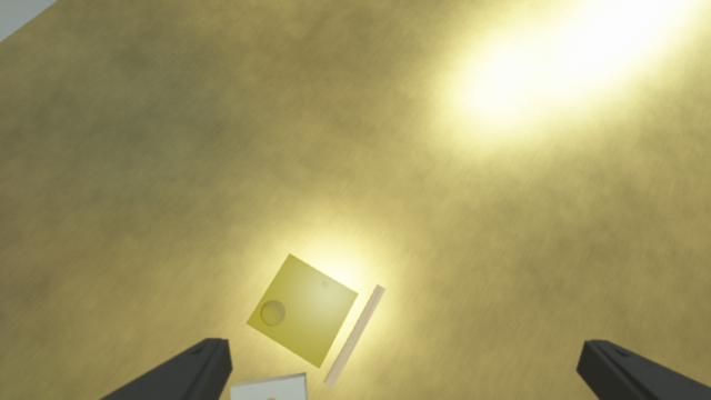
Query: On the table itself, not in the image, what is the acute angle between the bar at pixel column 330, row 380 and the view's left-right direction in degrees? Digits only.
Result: 59
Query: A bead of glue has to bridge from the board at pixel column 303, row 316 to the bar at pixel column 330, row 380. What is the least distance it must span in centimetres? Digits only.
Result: 1.0
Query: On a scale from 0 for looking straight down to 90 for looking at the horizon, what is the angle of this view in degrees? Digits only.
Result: 16
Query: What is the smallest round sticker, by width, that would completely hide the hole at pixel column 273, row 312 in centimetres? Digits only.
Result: 2.3
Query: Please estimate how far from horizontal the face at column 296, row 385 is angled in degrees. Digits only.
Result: 1
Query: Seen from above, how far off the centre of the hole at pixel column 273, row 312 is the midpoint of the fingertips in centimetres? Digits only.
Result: 8.3
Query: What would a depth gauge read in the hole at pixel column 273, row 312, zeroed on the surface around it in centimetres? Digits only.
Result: 0.6
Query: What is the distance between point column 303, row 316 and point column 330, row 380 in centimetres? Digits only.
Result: 6.1
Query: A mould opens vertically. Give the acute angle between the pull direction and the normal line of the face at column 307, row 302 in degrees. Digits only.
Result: 0
